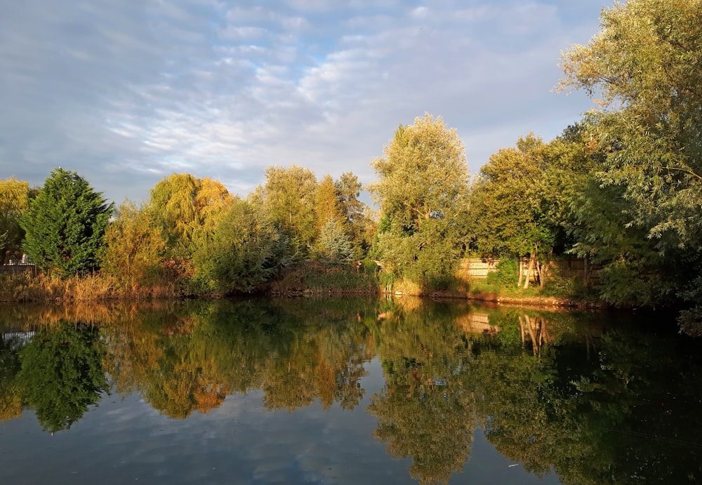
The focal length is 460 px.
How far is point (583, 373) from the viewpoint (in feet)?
35.9

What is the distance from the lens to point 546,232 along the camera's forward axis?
27.9m

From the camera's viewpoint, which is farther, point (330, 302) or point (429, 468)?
point (330, 302)

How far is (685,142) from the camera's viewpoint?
12.7 metres

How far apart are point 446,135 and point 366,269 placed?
13359mm

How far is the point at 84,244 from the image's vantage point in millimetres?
28828

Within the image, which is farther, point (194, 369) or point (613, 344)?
point (613, 344)

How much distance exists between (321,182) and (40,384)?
151ft

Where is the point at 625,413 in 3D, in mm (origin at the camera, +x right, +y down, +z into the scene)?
(4795, 2984, 7977)

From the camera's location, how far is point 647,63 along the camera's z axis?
1266 centimetres

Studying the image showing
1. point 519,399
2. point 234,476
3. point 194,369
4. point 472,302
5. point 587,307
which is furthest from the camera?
point 472,302

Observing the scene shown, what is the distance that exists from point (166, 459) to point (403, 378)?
5.72 metres

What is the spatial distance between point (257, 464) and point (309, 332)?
11.1 metres

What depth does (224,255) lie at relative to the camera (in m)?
33.0

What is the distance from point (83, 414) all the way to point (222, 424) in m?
2.68

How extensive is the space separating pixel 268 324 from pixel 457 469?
46.7 feet

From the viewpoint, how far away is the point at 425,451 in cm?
656

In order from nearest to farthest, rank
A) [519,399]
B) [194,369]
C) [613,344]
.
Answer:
[519,399]
[194,369]
[613,344]

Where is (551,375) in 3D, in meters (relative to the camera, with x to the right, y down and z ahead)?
(4.72, 3.12, 10.73)

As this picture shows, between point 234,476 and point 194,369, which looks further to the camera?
point 194,369

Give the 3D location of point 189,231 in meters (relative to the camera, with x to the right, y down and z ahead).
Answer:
(-13.22, -0.92, 37.41)

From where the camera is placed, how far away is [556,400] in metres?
8.81

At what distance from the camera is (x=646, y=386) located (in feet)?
31.5
